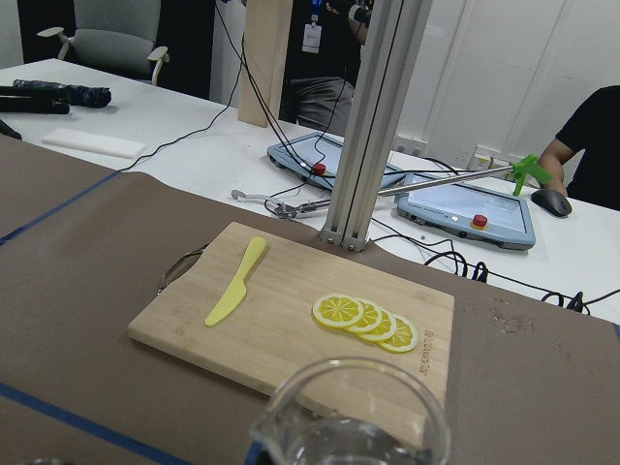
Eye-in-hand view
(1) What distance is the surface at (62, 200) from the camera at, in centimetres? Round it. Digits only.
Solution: 66
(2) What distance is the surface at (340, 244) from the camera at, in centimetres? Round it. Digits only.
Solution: 66
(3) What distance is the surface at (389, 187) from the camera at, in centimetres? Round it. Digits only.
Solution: 107
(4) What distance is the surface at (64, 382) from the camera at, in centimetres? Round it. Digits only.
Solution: 42
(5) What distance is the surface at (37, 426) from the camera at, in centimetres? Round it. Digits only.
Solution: 38
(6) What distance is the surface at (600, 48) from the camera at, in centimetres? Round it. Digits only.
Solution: 209
